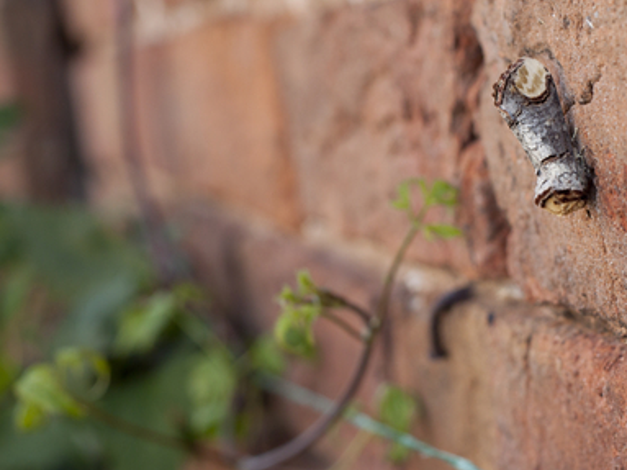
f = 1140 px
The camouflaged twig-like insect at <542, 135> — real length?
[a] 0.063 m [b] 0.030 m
[b]

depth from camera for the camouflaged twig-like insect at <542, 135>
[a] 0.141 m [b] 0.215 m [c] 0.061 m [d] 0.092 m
[b]

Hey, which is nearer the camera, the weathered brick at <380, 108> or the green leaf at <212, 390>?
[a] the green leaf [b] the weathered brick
[b]

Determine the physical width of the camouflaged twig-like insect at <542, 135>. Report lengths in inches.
0.4 in.

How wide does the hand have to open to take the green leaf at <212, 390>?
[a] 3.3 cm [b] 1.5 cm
[b]

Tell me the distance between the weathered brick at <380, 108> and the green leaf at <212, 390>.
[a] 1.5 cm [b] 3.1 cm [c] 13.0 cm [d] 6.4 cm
[c]

